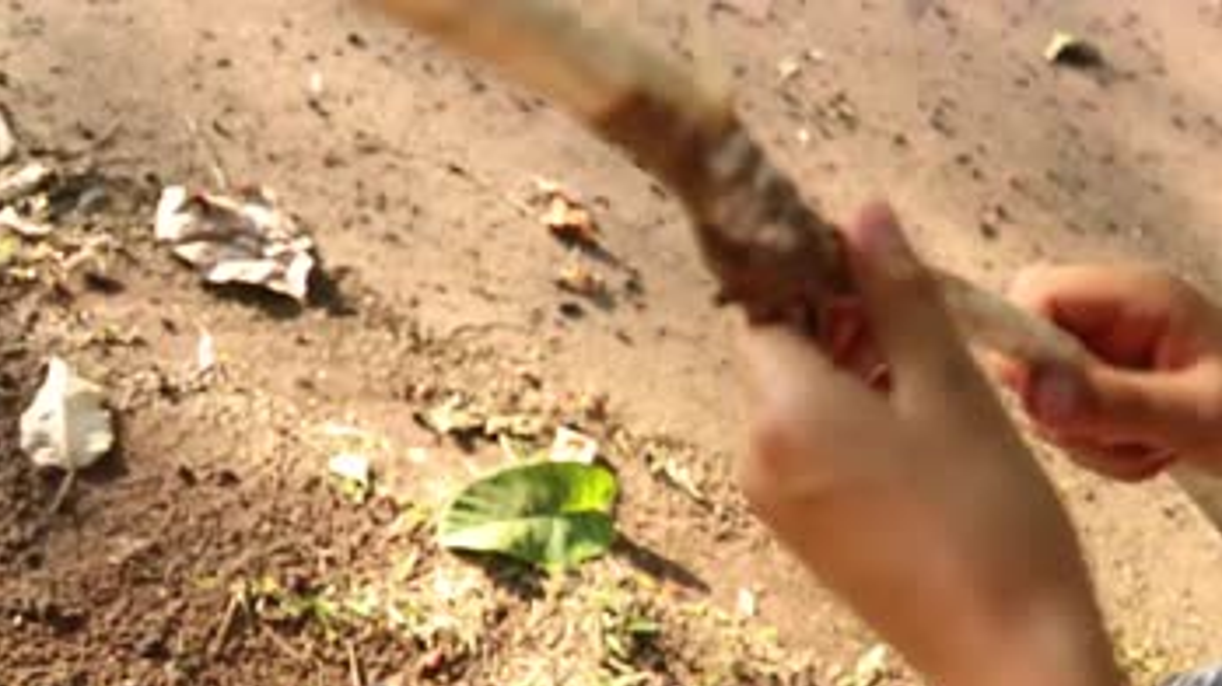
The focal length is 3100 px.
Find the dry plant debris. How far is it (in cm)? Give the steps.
Position in the image: (236, 239)
Edge pixels: (159, 208), (313, 271)
Apparent size = √((313 − 159)² + (271 − 208)²) = 166 px
Actual size ≈ 9.9 cm
Distance = focal length × actual size / apparent size = 3100 × 9.9 / 166 = 184.9 cm
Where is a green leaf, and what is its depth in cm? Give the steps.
Position in the image: (533, 516)
Edge pixels: (439, 523), (614, 505)
Apparent size = √((614 − 439)² + (523 − 505)²) = 176 px
Actual size ≈ 10.1 cm
Distance = focal length × actual size / apparent size = 3100 × 10.1 / 176 = 177.9 cm
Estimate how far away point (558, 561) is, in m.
1.758
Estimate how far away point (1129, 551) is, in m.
2.049
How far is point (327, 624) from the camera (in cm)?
167.1
